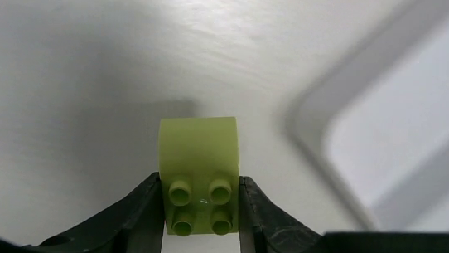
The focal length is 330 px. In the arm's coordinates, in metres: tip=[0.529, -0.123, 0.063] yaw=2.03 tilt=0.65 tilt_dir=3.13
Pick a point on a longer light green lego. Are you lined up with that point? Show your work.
Longer light green lego: at (199, 147)
Going straight down, the gripper lands at: (202, 182)
Error right in the image ≈ -0.005 m
Error up in the image ≈ 0.023 m
Image right, in the arm's axes = (cos(yaw), sin(yaw)) = (cos(2.03), sin(2.03)) = (-0.443, 0.896)
Image up, in the arm's axes = (-sin(yaw), cos(yaw)) = (-0.896, -0.443)
Move = error right × image right + error up × image up = -0.005 × (-0.443, 0.896) + 0.023 × (-0.896, -0.443) = (-0.018, -0.015) m
Goal = tip + move = (0.529, -0.123) + (-0.018, -0.015) = (0.511, -0.138) m
Length of the move = √((-0.018)² + (-0.015)²) = 0.023 m
Lined up (within 0.02 m)? 0.023 ≥ 0.02, so no
